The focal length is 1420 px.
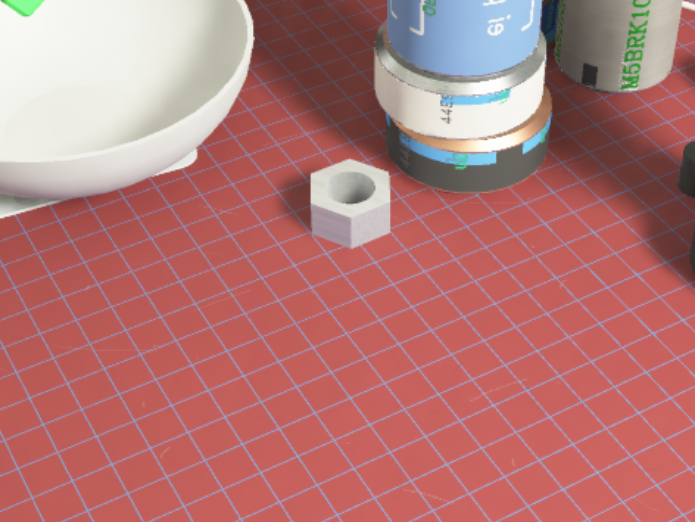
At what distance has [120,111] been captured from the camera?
765 millimetres

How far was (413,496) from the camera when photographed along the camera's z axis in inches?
22.96

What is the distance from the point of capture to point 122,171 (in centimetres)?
66.7

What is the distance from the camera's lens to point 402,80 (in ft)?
2.23

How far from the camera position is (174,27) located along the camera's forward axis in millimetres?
784

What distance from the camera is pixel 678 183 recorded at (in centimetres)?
72.1

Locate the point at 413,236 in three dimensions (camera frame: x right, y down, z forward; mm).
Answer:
(32, -12, 698)

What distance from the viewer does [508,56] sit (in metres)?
0.67

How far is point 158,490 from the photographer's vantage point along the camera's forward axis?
0.59m

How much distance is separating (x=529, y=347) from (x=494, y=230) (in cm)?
7.9

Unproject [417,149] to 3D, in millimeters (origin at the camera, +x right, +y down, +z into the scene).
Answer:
(35, -55, 707)
